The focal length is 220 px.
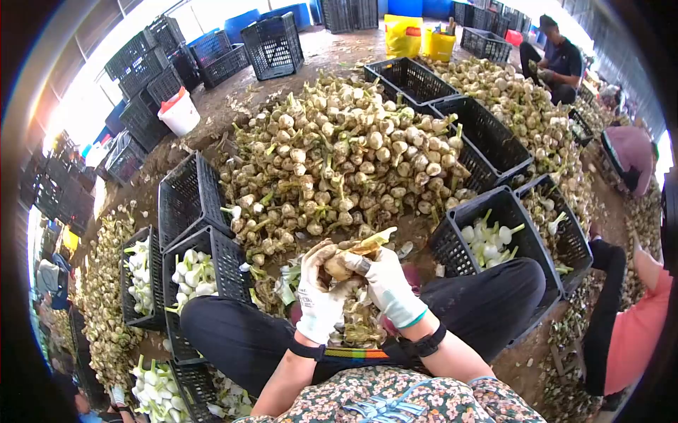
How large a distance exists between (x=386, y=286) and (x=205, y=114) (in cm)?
153.9

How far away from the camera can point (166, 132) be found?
3.567ft

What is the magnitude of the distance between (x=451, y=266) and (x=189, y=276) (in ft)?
2.959

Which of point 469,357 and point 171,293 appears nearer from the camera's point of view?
point 469,357

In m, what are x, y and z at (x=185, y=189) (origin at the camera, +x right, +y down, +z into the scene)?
(-0.893, -0.174, 0.940)

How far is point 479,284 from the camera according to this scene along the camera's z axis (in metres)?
0.357

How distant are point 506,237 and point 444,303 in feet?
1.285

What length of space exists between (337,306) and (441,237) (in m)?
0.462

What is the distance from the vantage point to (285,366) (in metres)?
0.283

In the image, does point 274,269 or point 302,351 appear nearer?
point 302,351

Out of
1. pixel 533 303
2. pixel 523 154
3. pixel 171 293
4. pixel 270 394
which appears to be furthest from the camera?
pixel 523 154

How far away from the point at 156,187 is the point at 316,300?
4.931 feet

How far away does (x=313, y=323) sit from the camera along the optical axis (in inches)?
12.08

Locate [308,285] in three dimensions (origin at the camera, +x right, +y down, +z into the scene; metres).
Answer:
(-0.060, 0.098, 0.318)

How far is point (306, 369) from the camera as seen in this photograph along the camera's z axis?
11.57 inches

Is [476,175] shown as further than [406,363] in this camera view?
Yes

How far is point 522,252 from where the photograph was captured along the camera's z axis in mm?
559

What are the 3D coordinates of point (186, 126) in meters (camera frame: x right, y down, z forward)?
(-1.041, -0.613, 1.018)

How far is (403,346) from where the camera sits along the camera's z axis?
1.017 feet

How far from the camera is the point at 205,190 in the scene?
0.764 metres

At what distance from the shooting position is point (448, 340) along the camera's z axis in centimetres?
27.8

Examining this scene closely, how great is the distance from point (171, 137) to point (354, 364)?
5.661 ft

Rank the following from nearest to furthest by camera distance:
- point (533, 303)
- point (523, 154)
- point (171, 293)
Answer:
1. point (533, 303)
2. point (171, 293)
3. point (523, 154)
